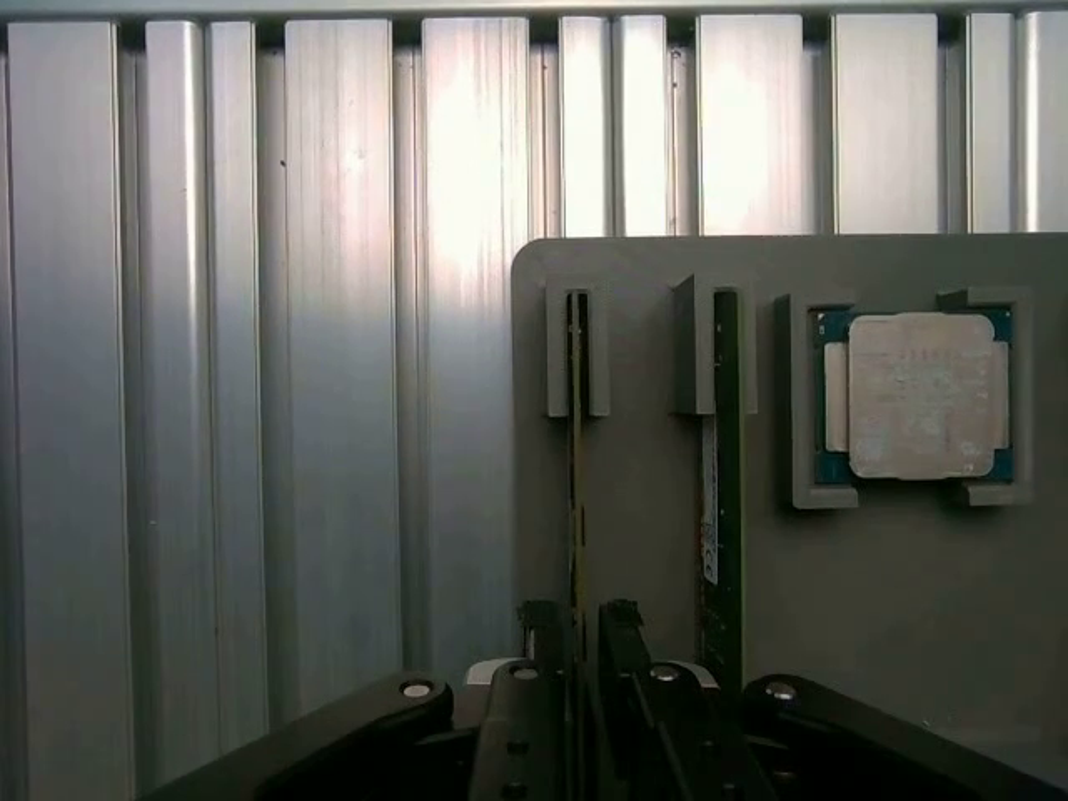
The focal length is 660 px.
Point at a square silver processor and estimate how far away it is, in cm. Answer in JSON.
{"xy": [928, 374], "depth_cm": 16.9}
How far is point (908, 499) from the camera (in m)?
0.18
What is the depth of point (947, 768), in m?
0.08
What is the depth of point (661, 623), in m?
0.18
